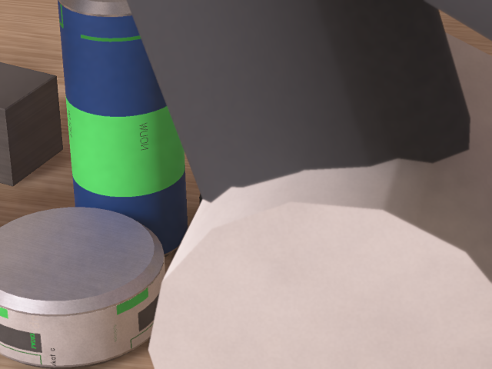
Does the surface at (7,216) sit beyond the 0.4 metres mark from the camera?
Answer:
yes
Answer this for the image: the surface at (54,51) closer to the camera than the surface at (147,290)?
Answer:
no
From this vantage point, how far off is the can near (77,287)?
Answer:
about 0.663 metres
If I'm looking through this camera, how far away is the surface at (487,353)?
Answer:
about 0.415 metres
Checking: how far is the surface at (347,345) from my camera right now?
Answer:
about 0.424 metres
